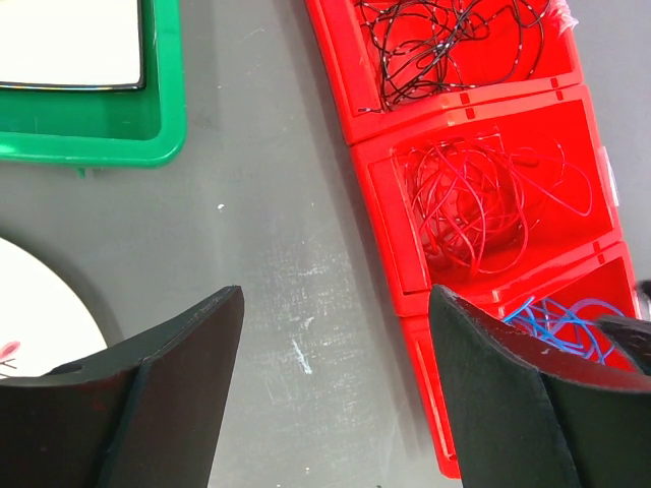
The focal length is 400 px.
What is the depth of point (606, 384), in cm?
5.9
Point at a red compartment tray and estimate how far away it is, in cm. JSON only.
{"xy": [604, 277], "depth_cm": 29.9}
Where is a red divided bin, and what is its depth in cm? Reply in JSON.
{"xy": [559, 116], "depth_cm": 29.3}
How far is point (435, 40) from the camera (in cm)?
32.2
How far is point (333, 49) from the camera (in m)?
0.253
